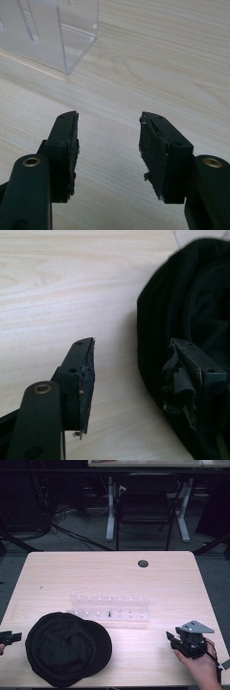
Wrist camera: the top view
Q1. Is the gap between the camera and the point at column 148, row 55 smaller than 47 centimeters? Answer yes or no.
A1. Yes.

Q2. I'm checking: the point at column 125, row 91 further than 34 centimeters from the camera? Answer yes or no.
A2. No.

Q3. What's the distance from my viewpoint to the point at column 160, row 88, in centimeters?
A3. It's 20.4 centimeters away.

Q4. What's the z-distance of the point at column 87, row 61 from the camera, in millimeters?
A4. 215 millimeters or so.

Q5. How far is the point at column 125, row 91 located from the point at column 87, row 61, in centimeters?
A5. Somewhere around 5.3 centimeters.

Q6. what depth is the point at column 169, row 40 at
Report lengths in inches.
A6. Estimated at 9.6 inches.

